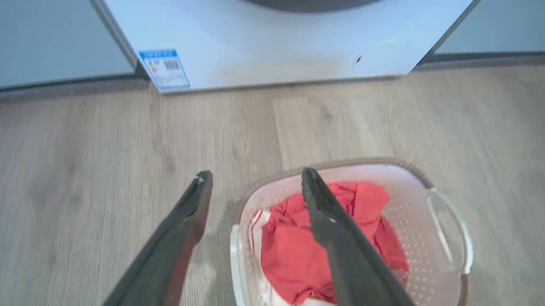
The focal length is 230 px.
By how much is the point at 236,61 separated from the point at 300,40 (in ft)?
0.424

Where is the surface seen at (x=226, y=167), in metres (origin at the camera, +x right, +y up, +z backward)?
(-0.098, -0.030, -0.478)

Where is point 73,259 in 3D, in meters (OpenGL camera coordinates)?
(-0.371, -0.200, -0.399)

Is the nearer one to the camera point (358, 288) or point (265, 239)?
point (358, 288)

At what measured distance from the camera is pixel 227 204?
451 mm

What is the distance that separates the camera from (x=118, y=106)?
0.518m

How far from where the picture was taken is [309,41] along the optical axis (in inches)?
16.42

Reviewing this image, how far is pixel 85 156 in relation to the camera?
0.472 meters

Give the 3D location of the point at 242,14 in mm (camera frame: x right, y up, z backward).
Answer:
(-47, 215, -343)

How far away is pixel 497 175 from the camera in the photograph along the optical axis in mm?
521

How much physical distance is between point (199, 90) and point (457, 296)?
58.8cm

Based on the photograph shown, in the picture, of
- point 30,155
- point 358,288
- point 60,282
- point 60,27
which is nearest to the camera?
point 358,288

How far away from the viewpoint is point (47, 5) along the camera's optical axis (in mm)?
289

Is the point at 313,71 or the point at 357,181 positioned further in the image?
the point at 313,71

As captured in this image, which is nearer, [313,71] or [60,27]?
[60,27]

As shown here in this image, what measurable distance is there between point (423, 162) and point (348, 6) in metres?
0.383

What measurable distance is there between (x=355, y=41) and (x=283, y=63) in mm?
143

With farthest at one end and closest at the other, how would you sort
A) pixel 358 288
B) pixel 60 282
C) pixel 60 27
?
pixel 60 282, pixel 60 27, pixel 358 288

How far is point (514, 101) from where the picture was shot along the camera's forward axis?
608mm

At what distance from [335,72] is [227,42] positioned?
25.6 centimetres

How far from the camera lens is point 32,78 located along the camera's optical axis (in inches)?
16.19

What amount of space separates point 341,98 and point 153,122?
44.8 centimetres

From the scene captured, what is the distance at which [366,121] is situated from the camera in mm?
541
